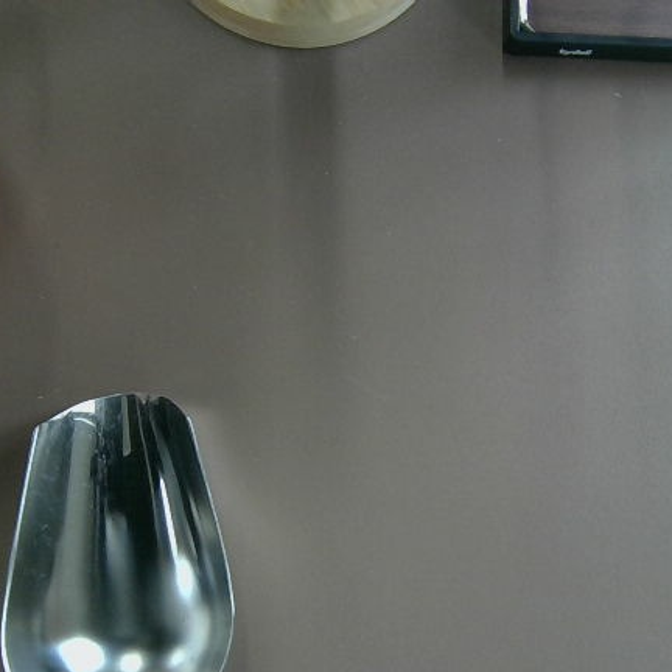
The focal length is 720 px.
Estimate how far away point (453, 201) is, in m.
0.35
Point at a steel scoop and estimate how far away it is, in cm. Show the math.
Position in the image: (117, 615)
Opposite edges: (10, 569), (227, 569)
Size in the image = 227 - 10 = 217 px
Physical size: about 9.4 cm
Distance from the camera = focal length * physical size / size in the image = 720 * 9.4 / 217 = 31.2 cm
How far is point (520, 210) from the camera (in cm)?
34.8
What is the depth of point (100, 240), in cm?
33.9
